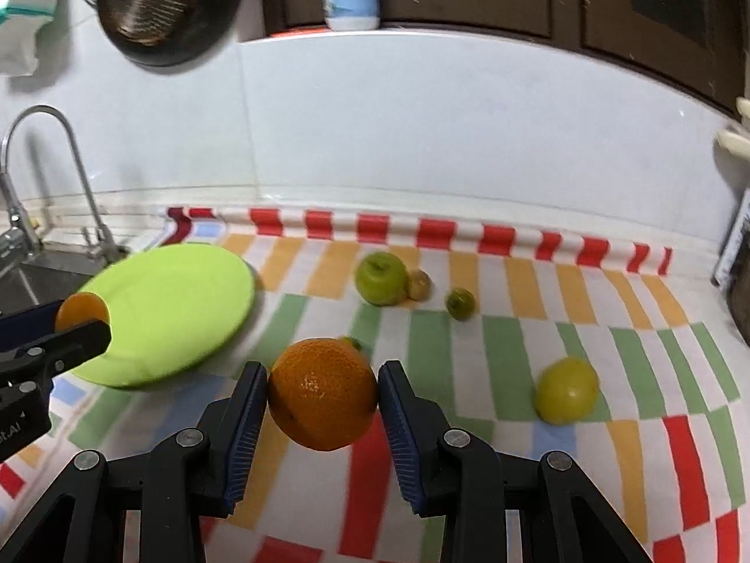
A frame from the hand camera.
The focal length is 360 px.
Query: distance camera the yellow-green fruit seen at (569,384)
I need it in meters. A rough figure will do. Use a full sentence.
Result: Relative to the camera, the yellow-green fruit seen at (569,384) sits at a depth of 0.19 m.
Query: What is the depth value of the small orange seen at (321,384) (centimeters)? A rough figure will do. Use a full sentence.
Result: The z-distance from the camera to the small orange seen at (321,384) is 11 cm.
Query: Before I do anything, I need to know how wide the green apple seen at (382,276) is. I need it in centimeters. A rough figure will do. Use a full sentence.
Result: The green apple seen at (382,276) has a width of 5 cm.
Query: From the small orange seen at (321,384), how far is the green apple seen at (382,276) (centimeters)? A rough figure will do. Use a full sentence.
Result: The straight-line distance between the small orange seen at (321,384) and the green apple seen at (382,276) is 21 cm.
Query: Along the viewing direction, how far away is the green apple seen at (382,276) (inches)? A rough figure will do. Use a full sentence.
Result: Measured from the camera, the green apple seen at (382,276) is 12 in away.
